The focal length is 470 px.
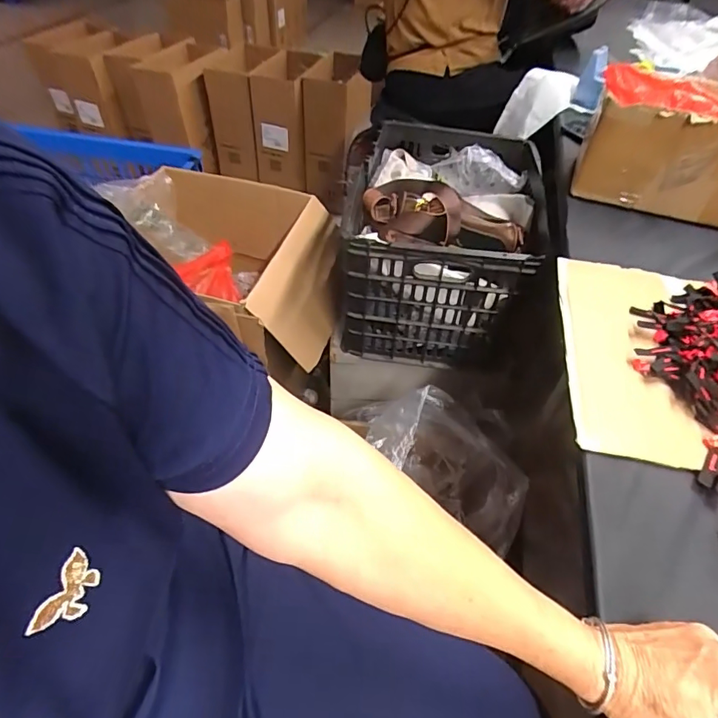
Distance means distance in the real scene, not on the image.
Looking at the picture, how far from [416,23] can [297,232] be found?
56.9 cm

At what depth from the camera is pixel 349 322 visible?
878mm

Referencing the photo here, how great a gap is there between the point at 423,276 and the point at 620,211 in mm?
325

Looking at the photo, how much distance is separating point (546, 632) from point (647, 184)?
684 millimetres

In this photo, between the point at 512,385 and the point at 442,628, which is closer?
the point at 442,628

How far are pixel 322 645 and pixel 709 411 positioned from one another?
1.417 ft

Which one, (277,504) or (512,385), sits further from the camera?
(512,385)

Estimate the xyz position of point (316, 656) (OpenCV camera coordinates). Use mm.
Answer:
(-35, 245, 385)

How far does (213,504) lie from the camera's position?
9.58 inches

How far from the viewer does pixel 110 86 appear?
179.1 centimetres

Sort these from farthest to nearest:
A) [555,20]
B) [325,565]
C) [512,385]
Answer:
1. [555,20]
2. [512,385]
3. [325,565]

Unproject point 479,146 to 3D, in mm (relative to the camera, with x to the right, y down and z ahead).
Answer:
(258, -455, 1001)

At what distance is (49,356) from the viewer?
16.2 cm

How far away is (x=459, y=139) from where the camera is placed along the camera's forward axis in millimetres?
1037

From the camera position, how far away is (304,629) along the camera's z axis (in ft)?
1.281

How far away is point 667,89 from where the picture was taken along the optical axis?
644 mm

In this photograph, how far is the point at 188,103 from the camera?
1.704 meters

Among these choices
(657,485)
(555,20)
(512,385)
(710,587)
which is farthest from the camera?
(555,20)

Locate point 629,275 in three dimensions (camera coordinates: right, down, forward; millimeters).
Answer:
(355, -110, 614)

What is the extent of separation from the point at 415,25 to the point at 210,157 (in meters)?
1.080

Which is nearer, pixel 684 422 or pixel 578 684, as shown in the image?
pixel 578 684

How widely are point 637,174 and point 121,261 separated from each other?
0.776m

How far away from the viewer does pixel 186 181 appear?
108.8 cm
